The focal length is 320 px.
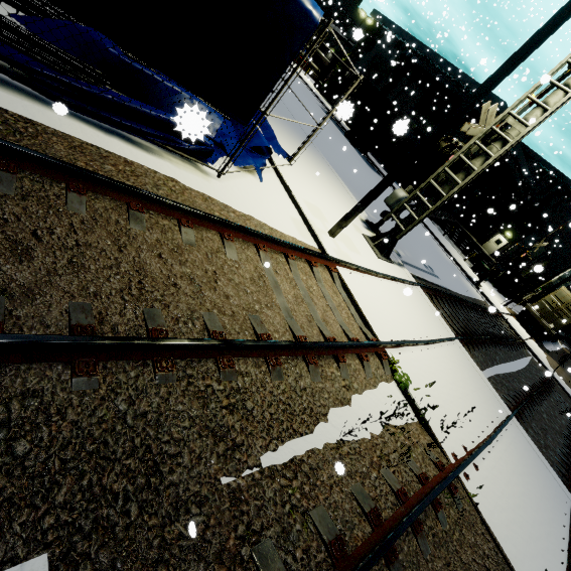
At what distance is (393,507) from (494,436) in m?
4.40

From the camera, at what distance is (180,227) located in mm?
4307

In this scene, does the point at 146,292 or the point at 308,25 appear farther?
the point at 308,25

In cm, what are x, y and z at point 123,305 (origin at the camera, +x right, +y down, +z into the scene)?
(-152, 18, 304)

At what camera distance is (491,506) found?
5278mm

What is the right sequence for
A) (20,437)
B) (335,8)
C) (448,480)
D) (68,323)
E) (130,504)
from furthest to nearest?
(335,8), (448,480), (68,323), (130,504), (20,437)

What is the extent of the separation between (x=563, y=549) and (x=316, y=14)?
9979 millimetres

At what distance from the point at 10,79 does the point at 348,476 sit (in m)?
6.48

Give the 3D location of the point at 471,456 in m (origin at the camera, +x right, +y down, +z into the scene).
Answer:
(3.12, 2.86, 5.52)

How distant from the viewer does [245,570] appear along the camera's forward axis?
2429 mm

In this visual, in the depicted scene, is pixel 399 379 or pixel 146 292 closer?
pixel 146 292

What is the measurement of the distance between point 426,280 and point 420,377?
850 centimetres

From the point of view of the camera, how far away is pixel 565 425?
46.0ft

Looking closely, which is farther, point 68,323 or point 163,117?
point 163,117

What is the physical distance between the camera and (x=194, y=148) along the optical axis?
230 inches

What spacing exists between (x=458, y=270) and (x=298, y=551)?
25.0 m

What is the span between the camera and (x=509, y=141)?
7998mm

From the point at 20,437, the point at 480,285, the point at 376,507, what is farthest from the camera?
the point at 480,285

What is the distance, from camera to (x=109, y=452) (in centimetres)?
231

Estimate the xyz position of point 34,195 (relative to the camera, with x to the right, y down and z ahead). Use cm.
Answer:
(-244, -88, 310)

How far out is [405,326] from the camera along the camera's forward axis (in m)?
7.79

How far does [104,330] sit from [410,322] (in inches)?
286

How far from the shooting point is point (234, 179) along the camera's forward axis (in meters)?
6.82
